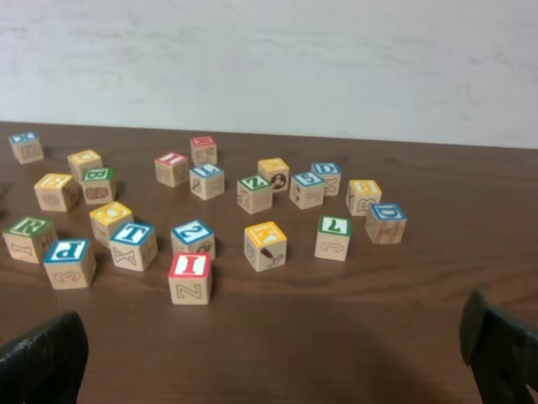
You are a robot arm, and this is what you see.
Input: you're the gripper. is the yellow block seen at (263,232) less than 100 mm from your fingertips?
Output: No.
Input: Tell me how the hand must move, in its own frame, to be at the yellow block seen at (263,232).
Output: 6 mm left, 91 mm down and 227 mm forward.
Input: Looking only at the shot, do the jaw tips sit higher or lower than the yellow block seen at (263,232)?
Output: Lower.
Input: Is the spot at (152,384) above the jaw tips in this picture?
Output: No.
